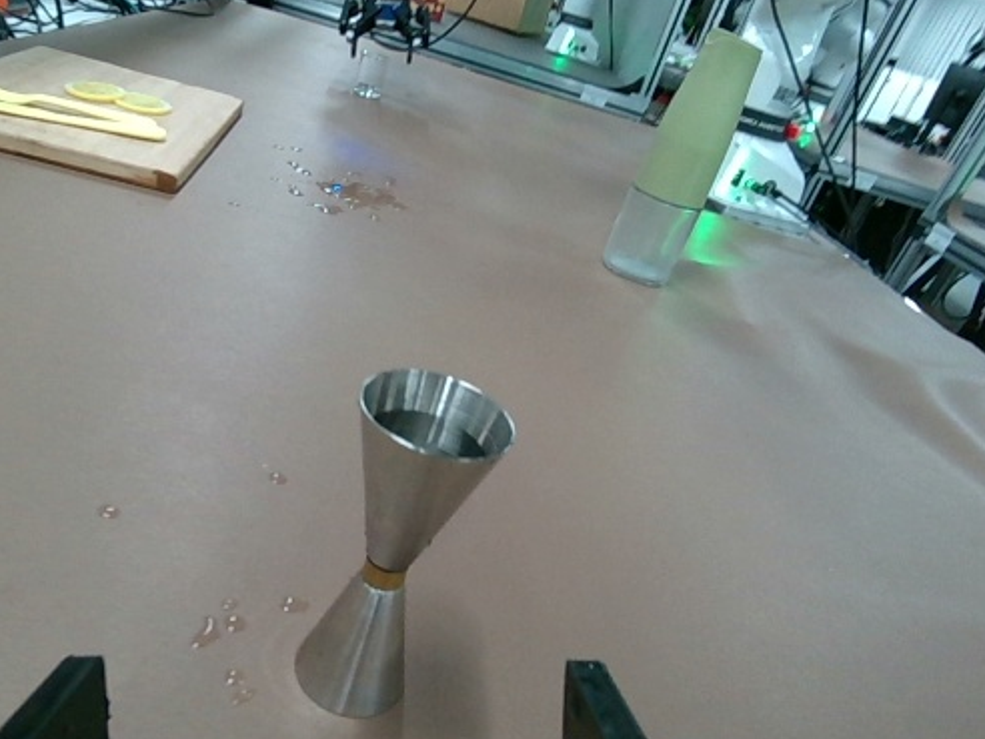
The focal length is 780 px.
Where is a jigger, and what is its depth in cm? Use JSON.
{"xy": [435, 433], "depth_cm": 24.7}
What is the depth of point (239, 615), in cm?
29.2
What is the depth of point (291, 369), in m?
0.46
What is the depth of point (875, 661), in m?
0.37
